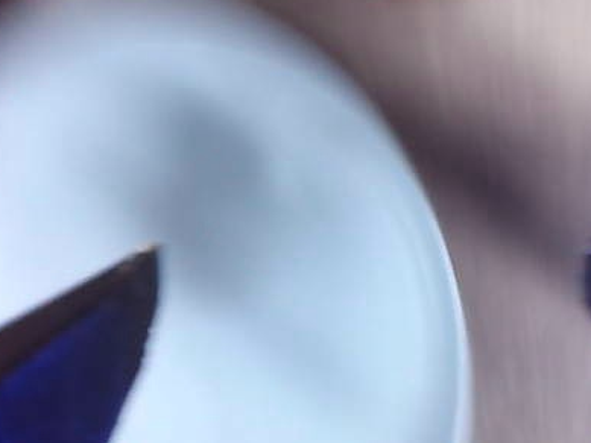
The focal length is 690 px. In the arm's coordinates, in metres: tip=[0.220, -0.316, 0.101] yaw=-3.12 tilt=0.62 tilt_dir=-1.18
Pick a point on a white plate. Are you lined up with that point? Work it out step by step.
White plate: at (117, 117)
Where the gripper would land if lowered straight down: (443, 268)
Error right in the picture ≈ -0.115 m
Error up in the picture ≈ 0.054 m
Picture right, in the arm's axes = (cos(yaw), sin(yaw)) = (cos(-3.12), sin(-3.12)) = (-1.000, -0.022)
Picture up, in the arm's axes = (-sin(yaw), cos(yaw)) = (0.022, -1.000)
Move = error right × picture right + error up × picture up = -0.115 × (-1.000, -0.022) + 0.054 × (0.022, -1.000) = (0.116, -0.051) m
Target = tip + move = (0.220, -0.316) + (0.116, -0.051) = (0.336, -0.367) m
Distance to move = √(0.116² + (-0.051)²) = 0.127 m
Lined up (within 0.02 m)? 0.127 ≥ 0.02, so no
